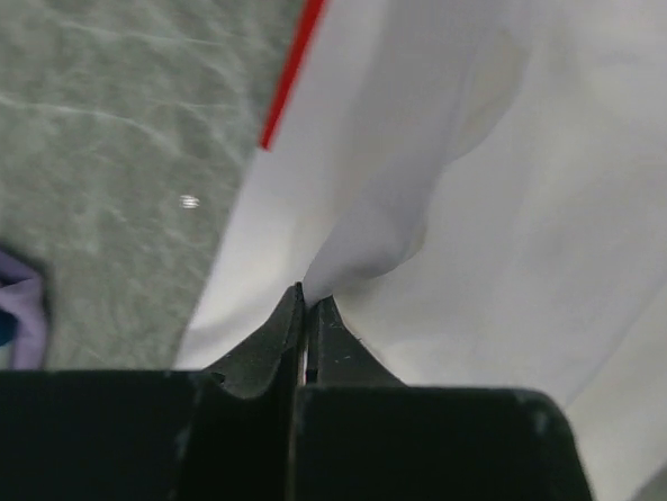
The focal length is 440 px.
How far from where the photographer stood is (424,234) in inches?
7.32

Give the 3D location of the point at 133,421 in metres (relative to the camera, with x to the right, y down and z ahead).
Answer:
(-0.014, 0.012, 0.031)

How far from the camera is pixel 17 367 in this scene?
0.239 meters

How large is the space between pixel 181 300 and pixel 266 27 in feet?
0.441

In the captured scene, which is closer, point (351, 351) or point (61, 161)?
point (351, 351)

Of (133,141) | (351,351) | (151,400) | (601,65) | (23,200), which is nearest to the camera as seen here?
(151,400)

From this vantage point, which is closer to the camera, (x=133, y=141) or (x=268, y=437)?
(x=268, y=437)

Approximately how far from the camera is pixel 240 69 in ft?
0.543

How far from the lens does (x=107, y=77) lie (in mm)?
173

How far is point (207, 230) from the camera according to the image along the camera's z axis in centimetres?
20.0

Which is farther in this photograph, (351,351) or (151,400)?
(351,351)

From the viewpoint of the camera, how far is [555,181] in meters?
0.171

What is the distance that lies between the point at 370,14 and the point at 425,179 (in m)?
0.064

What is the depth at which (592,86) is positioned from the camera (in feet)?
0.502

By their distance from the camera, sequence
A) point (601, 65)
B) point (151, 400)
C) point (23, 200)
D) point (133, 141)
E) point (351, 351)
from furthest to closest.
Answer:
point (23, 200)
point (133, 141)
point (601, 65)
point (351, 351)
point (151, 400)

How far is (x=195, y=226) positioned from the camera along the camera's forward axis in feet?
0.658

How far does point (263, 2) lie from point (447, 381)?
0.184 metres

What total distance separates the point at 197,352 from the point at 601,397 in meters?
0.205

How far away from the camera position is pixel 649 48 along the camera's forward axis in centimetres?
14.5

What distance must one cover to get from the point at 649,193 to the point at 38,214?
26.5cm

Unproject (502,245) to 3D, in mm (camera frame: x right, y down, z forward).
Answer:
(71, -2, 185)

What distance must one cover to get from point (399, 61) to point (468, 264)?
0.288 feet

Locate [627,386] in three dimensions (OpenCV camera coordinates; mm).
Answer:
(139, 64, 208)
